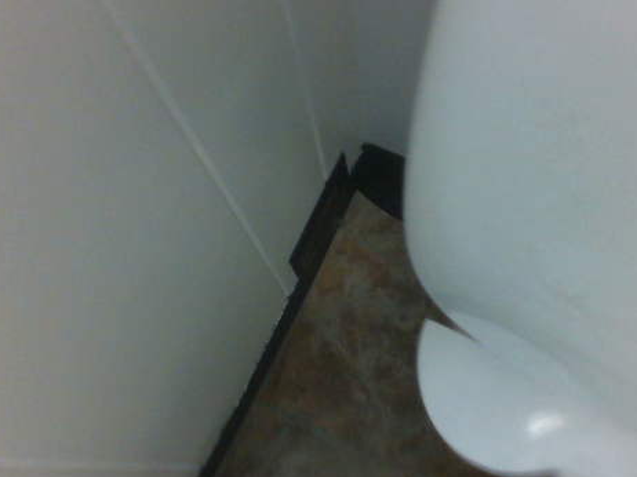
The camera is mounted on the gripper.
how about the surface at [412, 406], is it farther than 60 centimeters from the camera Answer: yes
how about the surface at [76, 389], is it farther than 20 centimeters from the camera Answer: yes
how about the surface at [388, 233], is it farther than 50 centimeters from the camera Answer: yes
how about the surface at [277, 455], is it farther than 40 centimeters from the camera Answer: yes
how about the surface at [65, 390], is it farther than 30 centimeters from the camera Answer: yes
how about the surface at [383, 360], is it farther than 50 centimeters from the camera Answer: yes
